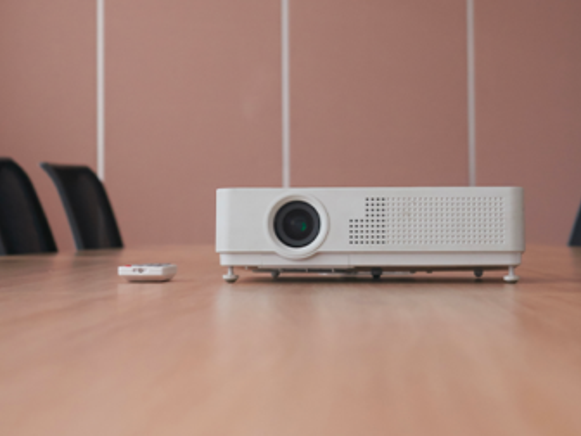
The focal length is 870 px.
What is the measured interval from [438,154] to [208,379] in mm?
5380

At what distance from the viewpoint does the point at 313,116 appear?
5.70 metres

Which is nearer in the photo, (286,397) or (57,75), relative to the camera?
(286,397)

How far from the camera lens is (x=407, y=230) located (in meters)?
1.07

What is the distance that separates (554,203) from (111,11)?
319 cm

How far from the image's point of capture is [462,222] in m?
1.06

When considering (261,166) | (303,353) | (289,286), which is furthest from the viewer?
(261,166)

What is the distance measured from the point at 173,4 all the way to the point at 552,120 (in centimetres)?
264

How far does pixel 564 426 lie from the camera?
12.0 inches

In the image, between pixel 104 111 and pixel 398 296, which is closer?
pixel 398 296

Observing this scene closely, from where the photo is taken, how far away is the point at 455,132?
5663 millimetres

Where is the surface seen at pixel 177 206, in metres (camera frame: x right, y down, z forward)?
(-0.74, -0.08, 5.78)

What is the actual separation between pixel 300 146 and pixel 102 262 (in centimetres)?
389

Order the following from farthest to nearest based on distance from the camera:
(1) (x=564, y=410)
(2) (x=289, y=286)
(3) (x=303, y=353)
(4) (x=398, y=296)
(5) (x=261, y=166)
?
(5) (x=261, y=166) > (2) (x=289, y=286) > (4) (x=398, y=296) > (3) (x=303, y=353) > (1) (x=564, y=410)

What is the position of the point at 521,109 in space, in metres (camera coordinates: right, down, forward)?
(1.53, -0.71, 5.63)

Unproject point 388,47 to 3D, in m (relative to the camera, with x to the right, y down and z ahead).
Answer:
(0.65, -1.13, 5.66)

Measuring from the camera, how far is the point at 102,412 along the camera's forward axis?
1.10 ft

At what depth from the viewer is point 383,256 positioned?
1070 mm

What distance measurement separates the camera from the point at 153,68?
577 cm

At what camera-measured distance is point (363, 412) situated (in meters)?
0.33

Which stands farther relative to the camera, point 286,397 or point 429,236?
point 429,236

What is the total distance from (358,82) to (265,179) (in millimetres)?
889

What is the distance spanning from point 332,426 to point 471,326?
0.33 meters
